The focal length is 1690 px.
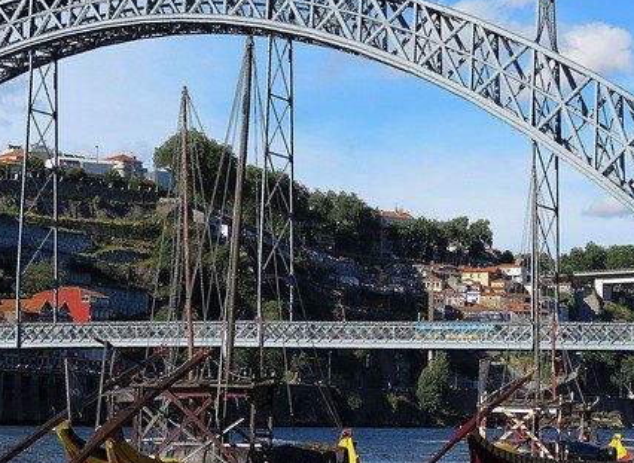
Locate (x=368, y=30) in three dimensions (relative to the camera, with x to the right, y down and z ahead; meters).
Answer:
(2.00, -7.84, 65.99)

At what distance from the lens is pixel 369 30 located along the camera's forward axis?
2598 inches

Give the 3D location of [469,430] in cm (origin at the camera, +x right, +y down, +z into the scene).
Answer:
(395, 517, 4378)

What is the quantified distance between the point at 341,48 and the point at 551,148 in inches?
389

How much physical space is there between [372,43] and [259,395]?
1218 inches

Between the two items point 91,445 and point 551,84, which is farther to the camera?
point 551,84

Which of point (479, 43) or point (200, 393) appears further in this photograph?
point (479, 43)

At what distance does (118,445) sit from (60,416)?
5.12 meters

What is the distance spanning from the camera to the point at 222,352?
3885 cm

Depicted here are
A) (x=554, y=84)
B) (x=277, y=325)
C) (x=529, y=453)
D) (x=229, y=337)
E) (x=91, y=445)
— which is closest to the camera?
(x=91, y=445)

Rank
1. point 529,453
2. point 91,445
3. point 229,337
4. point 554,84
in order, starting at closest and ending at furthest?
point 91,445 → point 229,337 → point 529,453 → point 554,84

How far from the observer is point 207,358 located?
34692 mm

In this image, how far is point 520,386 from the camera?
46.0 metres

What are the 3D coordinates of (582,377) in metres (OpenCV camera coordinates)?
(10.42, 5.72, 66.21)

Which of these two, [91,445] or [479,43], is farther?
[479,43]

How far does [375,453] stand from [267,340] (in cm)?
743

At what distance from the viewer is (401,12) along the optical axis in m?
65.0

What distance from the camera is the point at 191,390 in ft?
115

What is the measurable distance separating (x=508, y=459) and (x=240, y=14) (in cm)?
2943

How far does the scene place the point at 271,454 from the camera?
36.2 meters

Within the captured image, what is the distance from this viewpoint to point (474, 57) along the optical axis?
64.0 meters

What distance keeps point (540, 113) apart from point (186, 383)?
31.1 meters

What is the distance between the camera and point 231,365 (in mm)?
37217
